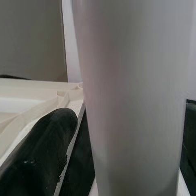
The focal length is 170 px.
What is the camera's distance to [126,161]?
65 mm

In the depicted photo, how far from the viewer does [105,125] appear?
0.07 metres

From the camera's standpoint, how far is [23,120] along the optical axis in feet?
1.16

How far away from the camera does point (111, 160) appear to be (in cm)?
6.8

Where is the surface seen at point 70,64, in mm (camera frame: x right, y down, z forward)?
(-92, -112, 556)

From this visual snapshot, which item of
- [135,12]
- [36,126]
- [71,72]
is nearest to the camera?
[135,12]

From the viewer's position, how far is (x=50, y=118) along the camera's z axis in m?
0.08

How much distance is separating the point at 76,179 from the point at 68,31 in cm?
42.5

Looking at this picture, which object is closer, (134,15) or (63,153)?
(134,15)

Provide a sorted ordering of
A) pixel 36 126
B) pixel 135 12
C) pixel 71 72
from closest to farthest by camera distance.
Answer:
pixel 135 12
pixel 36 126
pixel 71 72

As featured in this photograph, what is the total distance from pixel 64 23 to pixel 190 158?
20.67 inches

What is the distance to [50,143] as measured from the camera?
6.7cm

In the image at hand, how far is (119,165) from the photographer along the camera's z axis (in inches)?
2.64

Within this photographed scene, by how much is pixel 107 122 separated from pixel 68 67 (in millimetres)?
520

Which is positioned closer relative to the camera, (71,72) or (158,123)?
(158,123)

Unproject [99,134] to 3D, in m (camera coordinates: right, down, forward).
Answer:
(0.001, 0.016, 0.071)

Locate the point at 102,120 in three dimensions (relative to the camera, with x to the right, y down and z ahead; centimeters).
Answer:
(0.2, 0.9, 6.7)

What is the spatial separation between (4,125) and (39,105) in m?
0.09

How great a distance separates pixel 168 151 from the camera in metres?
0.07

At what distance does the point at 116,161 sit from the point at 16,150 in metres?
0.04

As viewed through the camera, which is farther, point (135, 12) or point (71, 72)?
point (71, 72)

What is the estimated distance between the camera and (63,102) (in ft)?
1.37

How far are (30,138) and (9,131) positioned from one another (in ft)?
0.95
